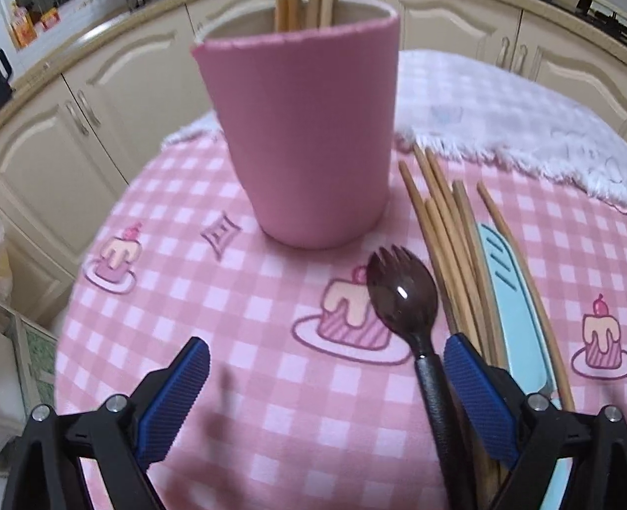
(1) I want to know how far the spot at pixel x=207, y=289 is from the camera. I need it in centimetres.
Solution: Roughly 15.7 centimetres from the viewpoint.
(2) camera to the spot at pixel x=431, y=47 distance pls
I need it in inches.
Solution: Its depth is about 26.1 inches.
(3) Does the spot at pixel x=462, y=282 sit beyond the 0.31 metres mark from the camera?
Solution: No.
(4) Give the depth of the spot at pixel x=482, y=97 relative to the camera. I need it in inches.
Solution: The depth is 9.0 inches.
